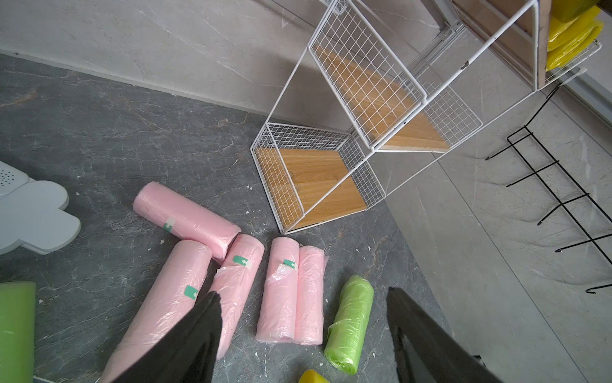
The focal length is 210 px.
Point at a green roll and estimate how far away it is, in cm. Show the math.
Pixel: (347, 330)
Endpoints: (334, 320), (366, 327)
Size in the image = √((366 − 334)² + (327 − 320)²) = 33 px
Real size ≈ 5.3 cm
Depth = focal length × real size / size in the image = 210 × 5.3 / 33 = 33.7 cm
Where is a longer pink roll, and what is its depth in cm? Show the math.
Pixel: (279, 304)
Endpoints: (264, 287), (297, 293)
Size in the image = √((297 − 264)² + (293 − 287)²) = 34 px
Real size ≈ 4.9 cm
Depth = focal length × real size / size in the image = 210 × 4.9 / 34 = 30.3 cm
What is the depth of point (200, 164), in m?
0.389
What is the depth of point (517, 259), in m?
0.507
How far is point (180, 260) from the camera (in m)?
0.258
